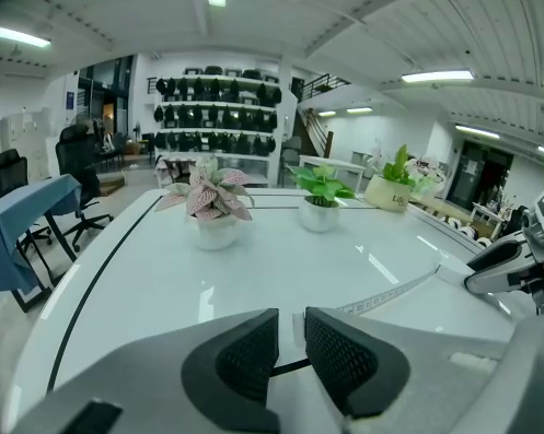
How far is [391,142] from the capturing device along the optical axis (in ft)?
12.546

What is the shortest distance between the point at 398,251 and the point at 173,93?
328.1 cm

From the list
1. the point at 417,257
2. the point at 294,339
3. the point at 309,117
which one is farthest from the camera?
the point at 309,117

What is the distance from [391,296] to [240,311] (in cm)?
14.7

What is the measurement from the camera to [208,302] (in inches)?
4.89

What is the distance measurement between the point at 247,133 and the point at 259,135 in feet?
0.669

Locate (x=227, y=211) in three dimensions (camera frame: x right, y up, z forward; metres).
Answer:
(-0.042, 0.005, 0.154)

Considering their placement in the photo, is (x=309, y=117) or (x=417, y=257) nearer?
(x=417, y=257)

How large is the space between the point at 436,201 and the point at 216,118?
10.100ft

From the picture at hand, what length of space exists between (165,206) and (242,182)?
0.078 m

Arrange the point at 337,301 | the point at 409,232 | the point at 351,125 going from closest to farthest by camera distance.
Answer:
the point at 337,301
the point at 409,232
the point at 351,125

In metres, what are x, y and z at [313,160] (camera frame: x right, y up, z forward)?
(0.540, 0.765, 2.095)

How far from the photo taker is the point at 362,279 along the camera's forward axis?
0.156 meters

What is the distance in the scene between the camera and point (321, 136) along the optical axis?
17.602ft

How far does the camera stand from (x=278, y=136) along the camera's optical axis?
9.858 feet

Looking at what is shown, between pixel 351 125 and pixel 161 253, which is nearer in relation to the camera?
pixel 161 253

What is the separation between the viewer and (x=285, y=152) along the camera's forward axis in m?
3.478

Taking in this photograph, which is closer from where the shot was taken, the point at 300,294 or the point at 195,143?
the point at 300,294

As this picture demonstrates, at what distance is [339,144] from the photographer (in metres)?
5.464

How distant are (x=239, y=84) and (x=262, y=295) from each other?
3.190 meters

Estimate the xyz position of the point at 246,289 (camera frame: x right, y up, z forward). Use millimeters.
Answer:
(-24, -64, 141)

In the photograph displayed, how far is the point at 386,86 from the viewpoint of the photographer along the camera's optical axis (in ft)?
9.218

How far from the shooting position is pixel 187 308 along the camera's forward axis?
116 millimetres
